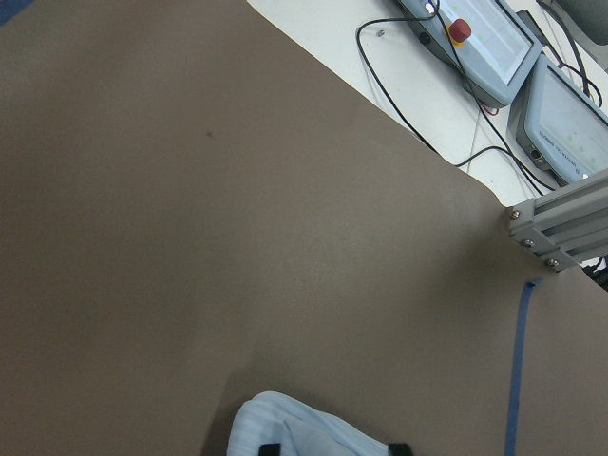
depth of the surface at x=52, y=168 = 215 millimeters
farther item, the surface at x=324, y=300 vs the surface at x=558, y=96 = The surface at x=558, y=96
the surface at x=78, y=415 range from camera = 186 millimeters
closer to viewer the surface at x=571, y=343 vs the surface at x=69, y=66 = The surface at x=69, y=66
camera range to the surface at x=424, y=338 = 296 millimeters
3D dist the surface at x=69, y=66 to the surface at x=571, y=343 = 424 millimeters
